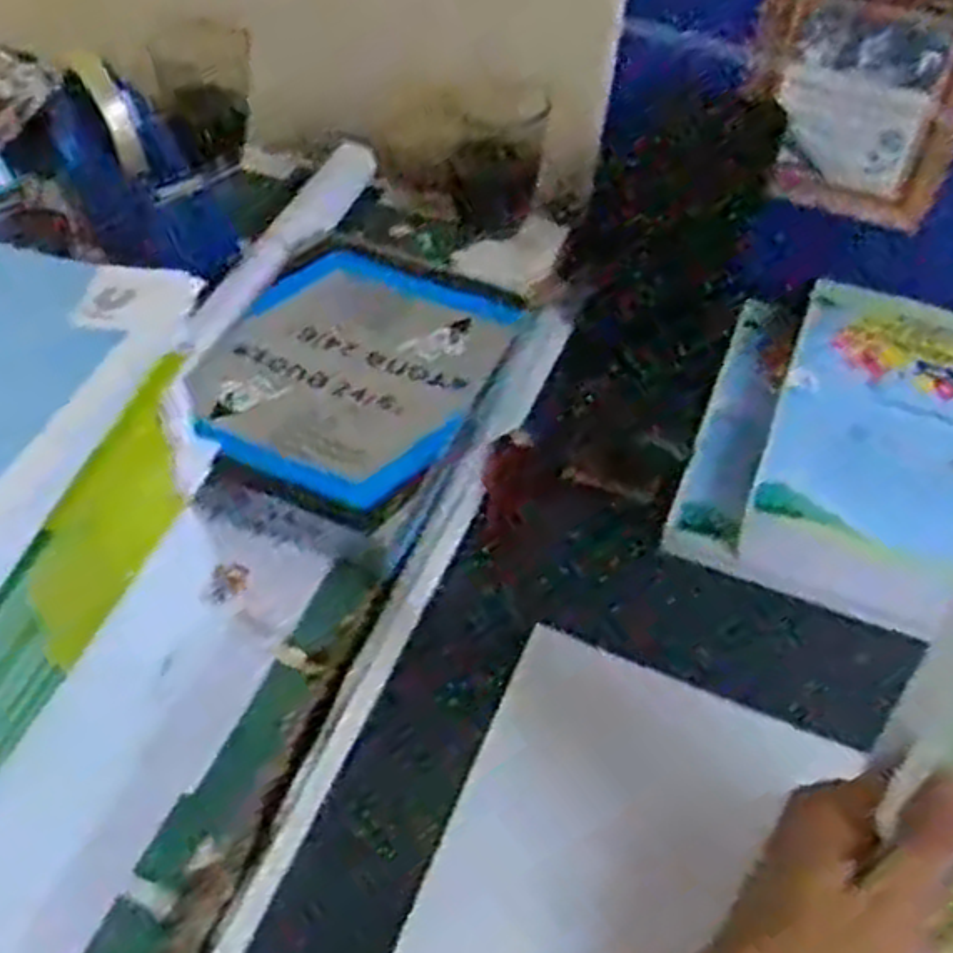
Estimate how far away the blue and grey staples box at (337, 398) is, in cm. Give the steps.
Opposite edges: (227, 332), (456, 438)
True size ≈ 13.7 cm
Size in the image = √((456 - 227)² + (438 - 332)²) = 252 px
Focal length ≈ 1190 px
Distance from the camera = focal length · true size / size in the image = 1190 · 13.7 / 252 = 64.7 cm
